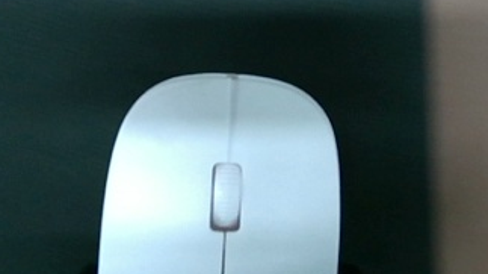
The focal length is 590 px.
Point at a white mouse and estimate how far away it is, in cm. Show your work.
Pixel: (222, 218)
Edge pixels: (100, 249), (337, 255)
Size in the image = sqrt((337 - 100)**2 + (255 - 249)**2) = 237 px
Physical size ~ 5.4 cm
Depth = focal length * physical size / size in the image = 590 * 5.4 / 237 = 13.4 cm
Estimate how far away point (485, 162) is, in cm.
18.0
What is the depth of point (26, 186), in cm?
18.6
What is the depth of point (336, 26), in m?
0.173
